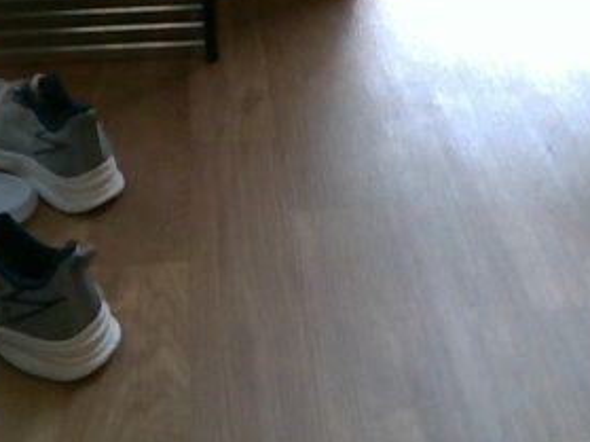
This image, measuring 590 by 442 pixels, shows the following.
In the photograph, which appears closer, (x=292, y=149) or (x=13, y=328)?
(x=13, y=328)

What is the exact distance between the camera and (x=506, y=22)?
4.229ft

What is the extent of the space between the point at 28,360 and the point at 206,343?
6.13 inches

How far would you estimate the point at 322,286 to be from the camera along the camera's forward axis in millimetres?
837

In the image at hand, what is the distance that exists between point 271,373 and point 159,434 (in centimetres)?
11.0

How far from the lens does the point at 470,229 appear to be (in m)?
0.906

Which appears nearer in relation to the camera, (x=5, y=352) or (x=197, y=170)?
(x=5, y=352)

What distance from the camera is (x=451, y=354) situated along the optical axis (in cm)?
77.6

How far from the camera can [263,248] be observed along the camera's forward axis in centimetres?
87.5

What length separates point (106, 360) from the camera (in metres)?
0.759

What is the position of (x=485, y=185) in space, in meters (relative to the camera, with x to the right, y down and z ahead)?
(0.216, -0.042, 0.965)

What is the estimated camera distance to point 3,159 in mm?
932

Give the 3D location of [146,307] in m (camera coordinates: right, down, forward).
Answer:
(-0.141, 0.081, 0.811)

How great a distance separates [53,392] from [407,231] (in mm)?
389

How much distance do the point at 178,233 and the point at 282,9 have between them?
0.555 meters

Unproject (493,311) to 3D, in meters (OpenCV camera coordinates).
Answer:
(0.187, 0.084, 0.815)

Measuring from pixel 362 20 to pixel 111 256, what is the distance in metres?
0.623

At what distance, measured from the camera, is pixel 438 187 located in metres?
0.960

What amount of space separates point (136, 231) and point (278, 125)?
0.253m

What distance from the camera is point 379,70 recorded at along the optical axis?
1.166 meters
